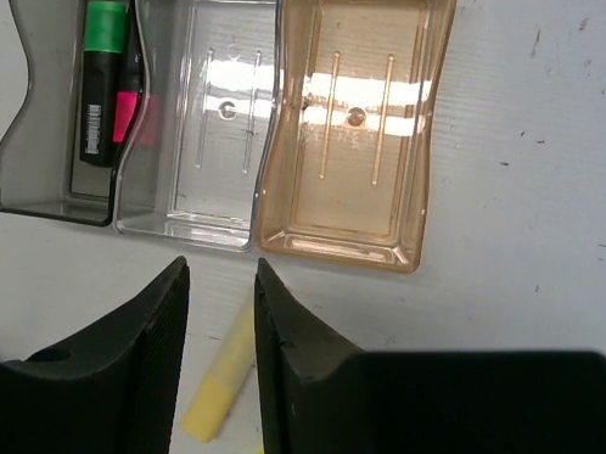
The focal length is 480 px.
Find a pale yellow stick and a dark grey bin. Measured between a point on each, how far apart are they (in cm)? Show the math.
Pale yellow stick: at (223, 385), depth: about 30.5 cm
Dark grey bin: at (34, 62), depth: about 29.6 cm
Offset in the image plane: about 23.6 cm
Depth offset = 30.5 - 29.6 = 0.9 cm
Straight-line distance = sqrt(offset in the image plane^2 + depth offset^2) = sqrt(23.6^2 + 0.9^2) = 23.6 cm
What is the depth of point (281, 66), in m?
0.248
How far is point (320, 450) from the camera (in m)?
0.051
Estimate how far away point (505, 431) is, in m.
0.030
